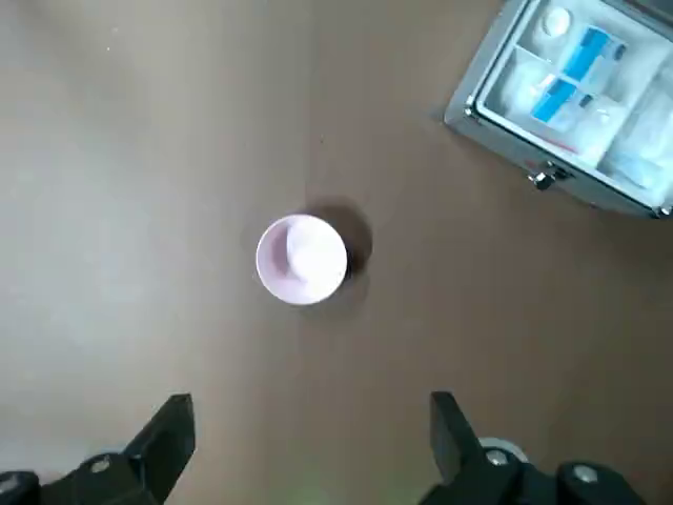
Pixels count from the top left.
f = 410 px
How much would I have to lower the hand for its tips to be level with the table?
423 millimetres
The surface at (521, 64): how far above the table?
87 millimetres
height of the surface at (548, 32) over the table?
87 millimetres
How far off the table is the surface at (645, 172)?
93 millimetres
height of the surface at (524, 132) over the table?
107 millimetres
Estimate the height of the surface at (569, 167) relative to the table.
107 millimetres
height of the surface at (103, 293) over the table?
0 millimetres
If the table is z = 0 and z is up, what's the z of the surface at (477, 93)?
109 millimetres
